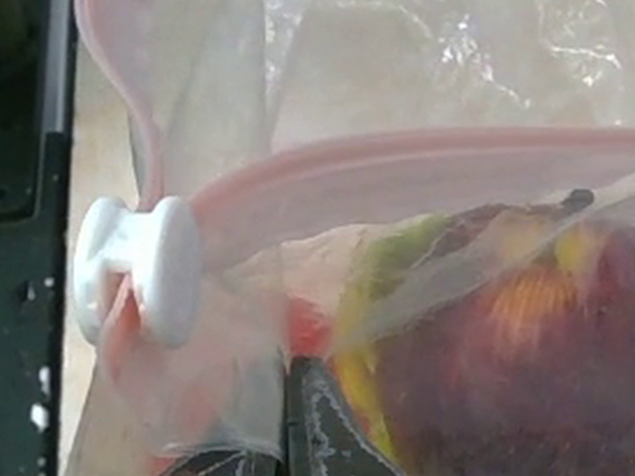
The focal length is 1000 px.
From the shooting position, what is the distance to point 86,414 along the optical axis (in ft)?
1.304

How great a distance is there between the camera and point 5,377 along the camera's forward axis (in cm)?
43.1

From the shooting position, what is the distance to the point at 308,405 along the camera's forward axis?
0.121 metres

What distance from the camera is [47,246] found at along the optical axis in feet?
1.512
